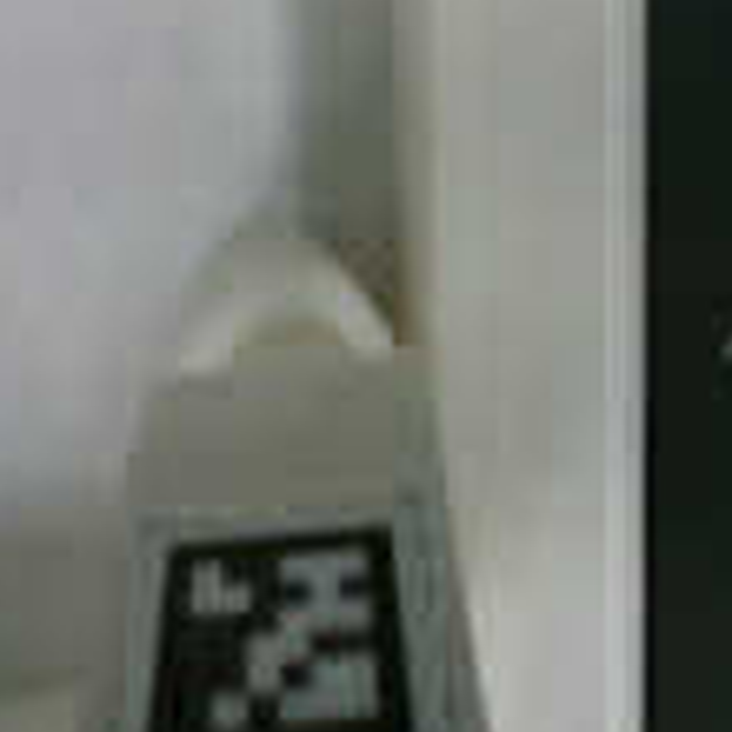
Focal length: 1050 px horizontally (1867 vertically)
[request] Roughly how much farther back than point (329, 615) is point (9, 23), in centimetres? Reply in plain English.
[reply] Around 6.2 centimeters, I think.
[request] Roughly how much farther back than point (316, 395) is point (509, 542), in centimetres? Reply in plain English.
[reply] Around 3.1 centimeters, I think.
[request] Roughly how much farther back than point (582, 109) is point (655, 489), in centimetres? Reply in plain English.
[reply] Around 3.8 centimeters, I think.
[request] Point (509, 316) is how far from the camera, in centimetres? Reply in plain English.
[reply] Roughly 13.3 centimeters.
